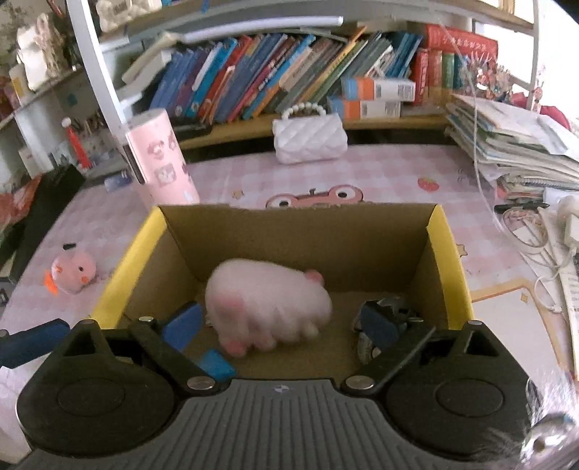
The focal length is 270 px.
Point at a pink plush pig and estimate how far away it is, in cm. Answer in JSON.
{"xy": [267, 307], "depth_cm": 19.9}
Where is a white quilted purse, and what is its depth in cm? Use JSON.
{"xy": [308, 139], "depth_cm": 42.3}
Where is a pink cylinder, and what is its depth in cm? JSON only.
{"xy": [159, 159], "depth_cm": 31.9}
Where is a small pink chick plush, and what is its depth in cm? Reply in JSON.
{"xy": [75, 272], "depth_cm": 30.0}
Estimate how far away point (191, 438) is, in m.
0.038
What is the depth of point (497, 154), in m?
0.289
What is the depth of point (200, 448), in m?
0.036
